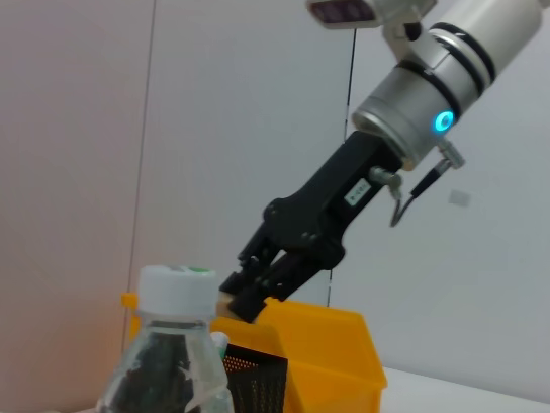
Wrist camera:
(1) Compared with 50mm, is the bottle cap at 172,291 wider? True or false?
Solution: false
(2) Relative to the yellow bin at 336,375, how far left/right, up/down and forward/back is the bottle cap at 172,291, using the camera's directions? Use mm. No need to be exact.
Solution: 75 to the left / 113 up / 360 back
